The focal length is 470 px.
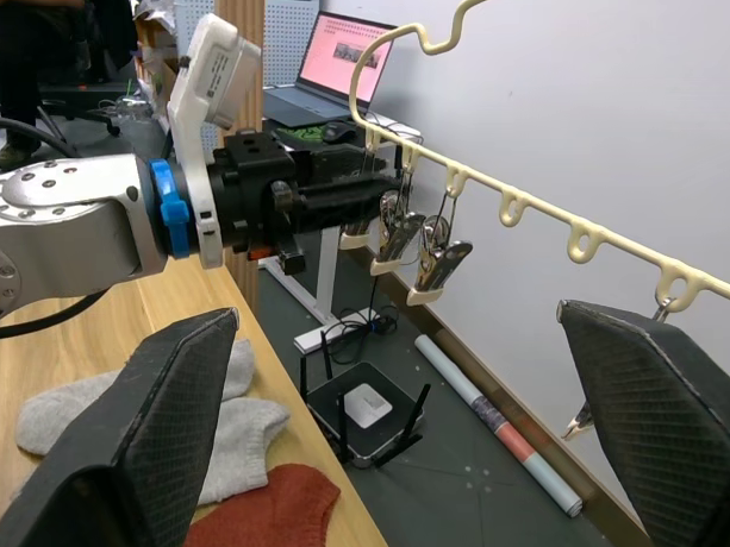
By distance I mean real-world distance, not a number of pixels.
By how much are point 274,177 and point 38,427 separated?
0.284 metres

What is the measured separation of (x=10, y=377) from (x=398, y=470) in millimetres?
840

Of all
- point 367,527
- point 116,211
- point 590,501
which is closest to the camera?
point 116,211

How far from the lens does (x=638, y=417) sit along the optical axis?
0.255 feet

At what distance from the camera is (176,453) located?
0.235 ft

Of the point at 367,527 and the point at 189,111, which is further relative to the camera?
the point at 367,527

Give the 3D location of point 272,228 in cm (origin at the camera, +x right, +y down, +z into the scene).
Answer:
(-5.0, -2.4, 24.8)

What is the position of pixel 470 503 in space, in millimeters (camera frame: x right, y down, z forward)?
(235, 510, 1025)

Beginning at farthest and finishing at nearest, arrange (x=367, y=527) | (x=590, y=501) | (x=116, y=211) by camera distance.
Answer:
(x=590, y=501)
(x=367, y=527)
(x=116, y=211)

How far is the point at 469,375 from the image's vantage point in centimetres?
128.6

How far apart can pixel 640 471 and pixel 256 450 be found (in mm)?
327

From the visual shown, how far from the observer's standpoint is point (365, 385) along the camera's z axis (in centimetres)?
116.3

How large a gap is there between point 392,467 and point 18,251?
3.244ft

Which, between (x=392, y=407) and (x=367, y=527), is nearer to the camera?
(x=367, y=527)

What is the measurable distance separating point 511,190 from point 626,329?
0.510ft

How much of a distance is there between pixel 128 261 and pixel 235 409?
201mm

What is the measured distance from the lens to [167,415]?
6.9cm

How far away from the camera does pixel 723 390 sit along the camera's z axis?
0.218 ft

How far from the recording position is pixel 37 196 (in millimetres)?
201

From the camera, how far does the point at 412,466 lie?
1065mm

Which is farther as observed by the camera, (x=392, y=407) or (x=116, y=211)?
(x=392, y=407)

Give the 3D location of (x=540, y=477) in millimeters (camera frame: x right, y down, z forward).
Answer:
(406, 474, 1074)

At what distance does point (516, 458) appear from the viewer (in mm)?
1124
